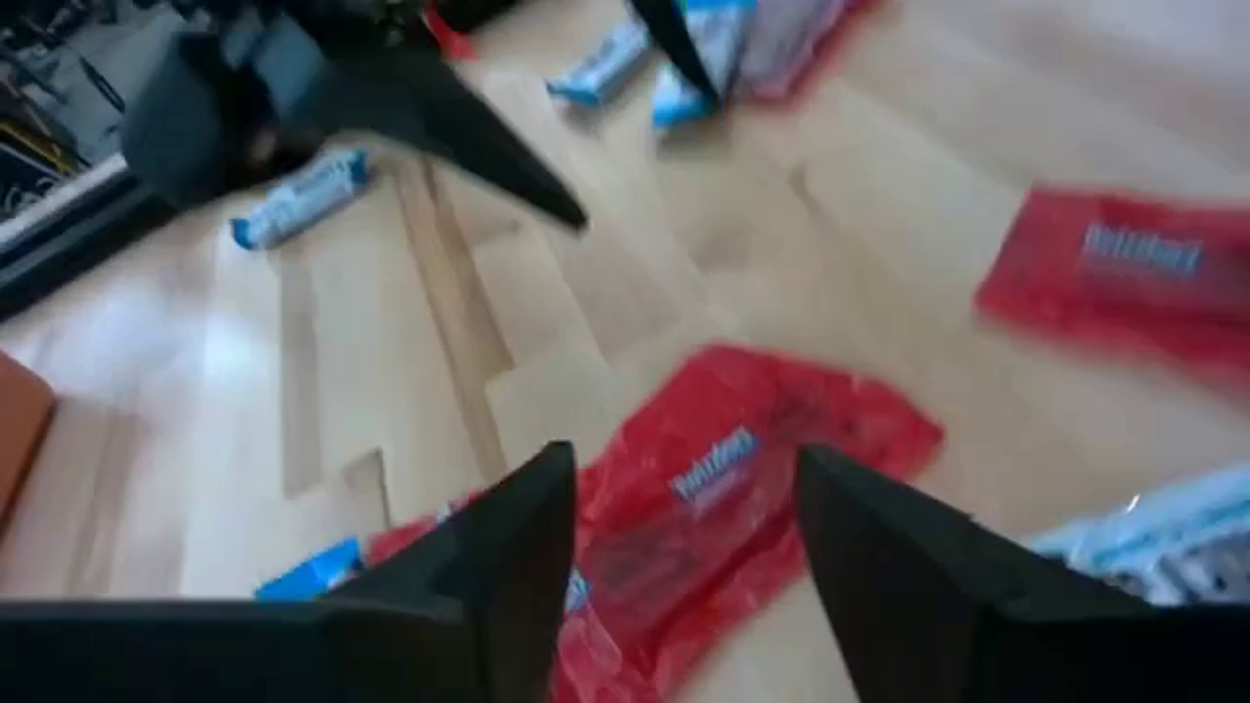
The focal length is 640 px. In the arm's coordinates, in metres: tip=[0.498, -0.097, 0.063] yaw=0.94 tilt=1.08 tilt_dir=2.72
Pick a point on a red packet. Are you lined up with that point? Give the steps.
Red packet: pixel (715, 479)
Spot straight below the gripper: (763, 584)
Error right in the image ≈ -0.008 m
Error up in the image ≈ 0.028 m
Image right, in the arm's axes = (cos(yaw), sin(yaw)) = (cos(0.94), sin(0.94)) = (0.590, 0.808)
Image up, in the arm's axes = (-sin(yaw), cos(yaw)) = (-0.808, 0.590)
Move = error right · image right + error up · image up = -0.008 · (0.590, 0.808) + 0.028 · (-0.808, 0.590) = (-0.027, 0.010) m
Goal = tip + move = (0.498, -0.097) + (-0.027, 0.010) = (0.471, -0.087) m
Length of the move = √((-0.027)² + 0.010²) = 0.029 m
Lined up (within 0.02 m)? 0.029 ≥ 0.02, so no
